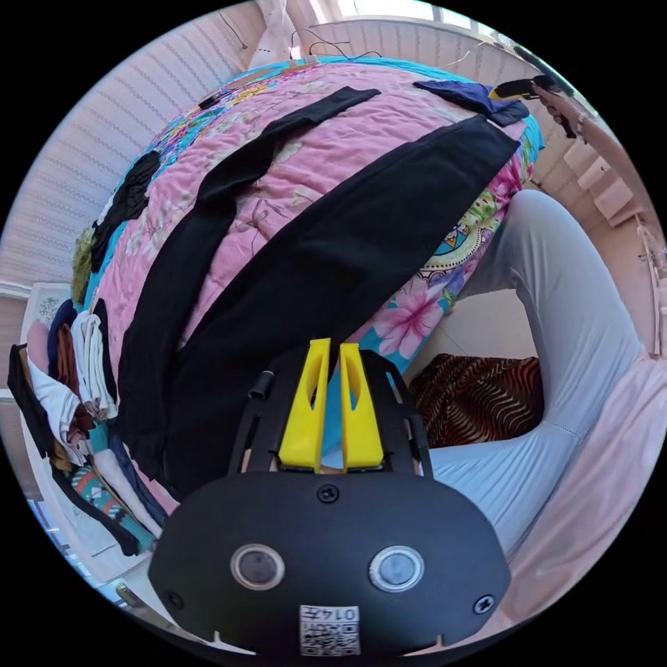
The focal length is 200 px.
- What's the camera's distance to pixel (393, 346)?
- about 0.313 m
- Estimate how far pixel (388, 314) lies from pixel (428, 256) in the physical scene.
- about 0.111 m
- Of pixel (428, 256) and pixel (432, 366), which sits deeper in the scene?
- pixel (432, 366)
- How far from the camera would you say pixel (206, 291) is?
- about 0.316 m
